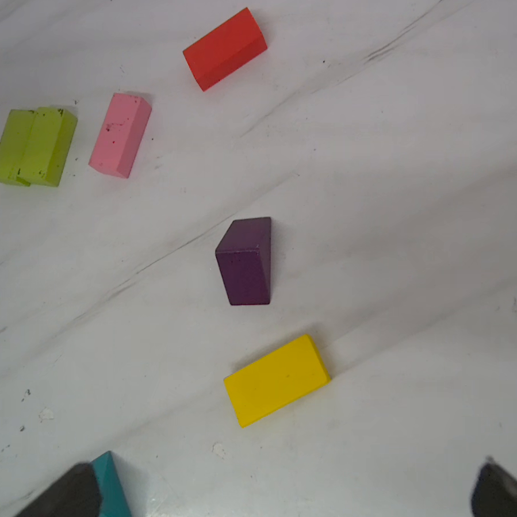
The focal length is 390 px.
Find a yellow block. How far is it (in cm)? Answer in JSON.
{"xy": [283, 375], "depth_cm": 23.4}
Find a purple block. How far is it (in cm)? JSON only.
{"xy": [245, 244], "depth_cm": 24.5}
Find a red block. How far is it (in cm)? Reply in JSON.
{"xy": [233, 42], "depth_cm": 29.4}
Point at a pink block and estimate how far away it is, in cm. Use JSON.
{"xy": [130, 109], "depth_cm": 30.5}
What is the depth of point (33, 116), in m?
0.331
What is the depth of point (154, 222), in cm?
29.7
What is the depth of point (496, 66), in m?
0.255
